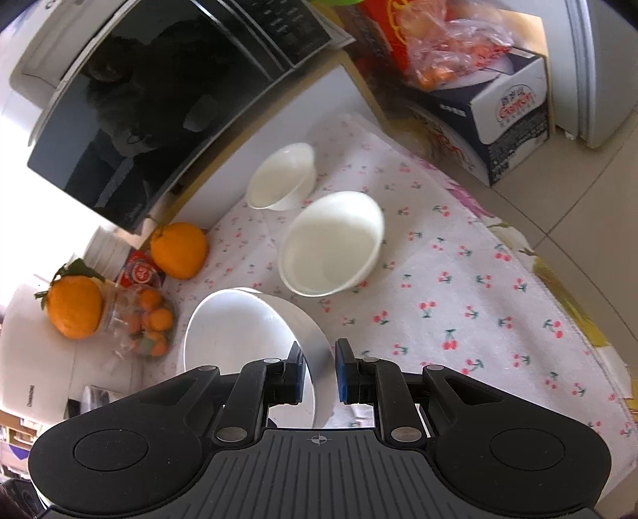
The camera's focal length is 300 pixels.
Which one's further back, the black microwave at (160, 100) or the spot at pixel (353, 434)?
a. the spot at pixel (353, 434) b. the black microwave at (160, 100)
b. the black microwave at (160, 100)
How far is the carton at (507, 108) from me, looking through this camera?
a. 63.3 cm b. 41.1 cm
b. 41.1 cm
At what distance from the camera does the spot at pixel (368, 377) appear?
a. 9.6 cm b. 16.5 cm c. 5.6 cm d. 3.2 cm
a. 9.6 cm
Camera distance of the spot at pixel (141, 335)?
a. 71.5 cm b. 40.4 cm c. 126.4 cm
b. 40.4 cm
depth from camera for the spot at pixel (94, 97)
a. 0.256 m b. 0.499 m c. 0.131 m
a. 0.256 m
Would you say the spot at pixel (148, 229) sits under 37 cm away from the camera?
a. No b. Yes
a. No
